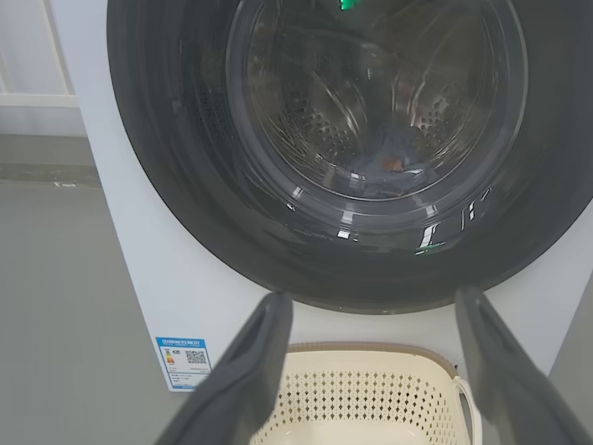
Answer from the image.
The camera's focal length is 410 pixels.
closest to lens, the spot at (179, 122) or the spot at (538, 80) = the spot at (538, 80)
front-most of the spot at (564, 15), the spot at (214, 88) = the spot at (564, 15)
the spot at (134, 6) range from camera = 35cm
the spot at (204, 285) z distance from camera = 52cm
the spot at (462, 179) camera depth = 43cm
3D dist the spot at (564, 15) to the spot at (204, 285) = 47cm
